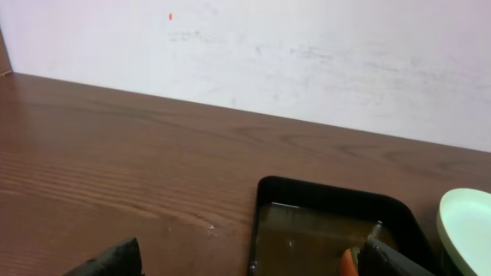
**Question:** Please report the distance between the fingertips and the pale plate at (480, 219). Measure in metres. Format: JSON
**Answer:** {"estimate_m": 0.396}

